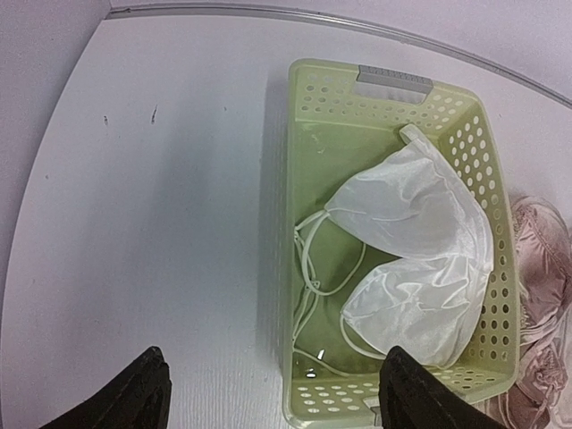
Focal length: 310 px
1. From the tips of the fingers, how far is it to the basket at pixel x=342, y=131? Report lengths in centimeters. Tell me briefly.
Roughly 28 centimeters.
